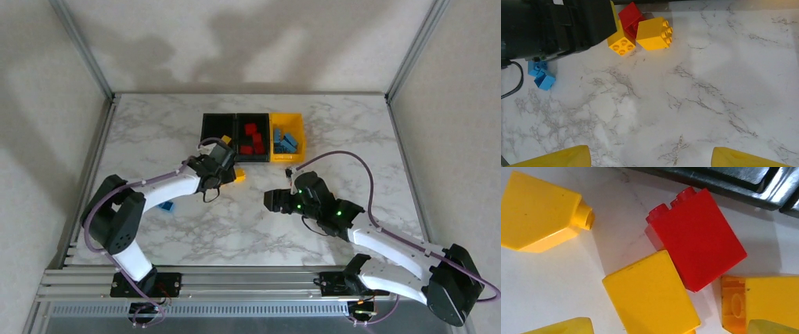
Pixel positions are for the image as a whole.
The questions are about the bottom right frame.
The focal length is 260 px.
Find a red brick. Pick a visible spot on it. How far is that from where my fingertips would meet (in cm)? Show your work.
Where the fingertips would meet: pixel (670, 332), depth ≈ 9.5 cm
Red brick: pixel (696, 246), depth ≈ 11.9 cm
Ahead = object depth - fingertip depth = 11.9 - 9.5 = 2.4 cm
Right of the fingertips ≈ 1.2 cm
Down from the fingertips ≈ -3.2 cm
Straight-line distance = √(ahead² + right² + down²) = √(2.4² + 1.2² + (-3.2)²) = 4.2 cm
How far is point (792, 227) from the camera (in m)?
0.163
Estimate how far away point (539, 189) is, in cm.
10.8
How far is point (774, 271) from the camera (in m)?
0.160
